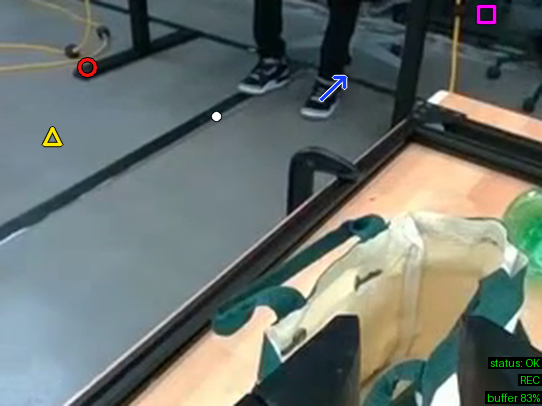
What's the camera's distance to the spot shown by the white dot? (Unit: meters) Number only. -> 2.75
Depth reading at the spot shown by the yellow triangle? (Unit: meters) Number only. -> 2.58
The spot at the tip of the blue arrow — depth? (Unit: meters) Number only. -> 3.06
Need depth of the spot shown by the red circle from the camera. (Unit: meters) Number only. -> 3.09
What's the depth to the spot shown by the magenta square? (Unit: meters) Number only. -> 3.49
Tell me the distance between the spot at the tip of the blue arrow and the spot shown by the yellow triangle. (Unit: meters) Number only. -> 1.33
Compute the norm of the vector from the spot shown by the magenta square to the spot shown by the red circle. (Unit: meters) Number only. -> 2.13
